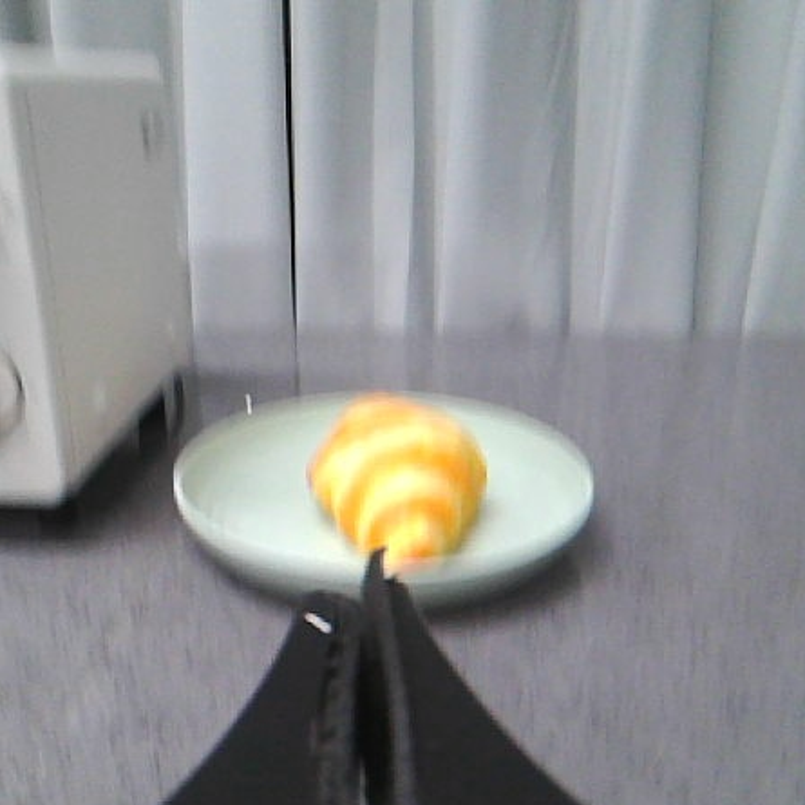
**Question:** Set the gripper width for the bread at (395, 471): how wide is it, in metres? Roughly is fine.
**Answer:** 0.08 metres

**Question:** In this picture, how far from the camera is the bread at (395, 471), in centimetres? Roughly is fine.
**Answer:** 39 centimetres

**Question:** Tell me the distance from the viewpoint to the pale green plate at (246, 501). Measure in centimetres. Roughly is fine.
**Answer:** 44 centimetres

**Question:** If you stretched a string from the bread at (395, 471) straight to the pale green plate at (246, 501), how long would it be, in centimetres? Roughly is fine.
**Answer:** 9 centimetres

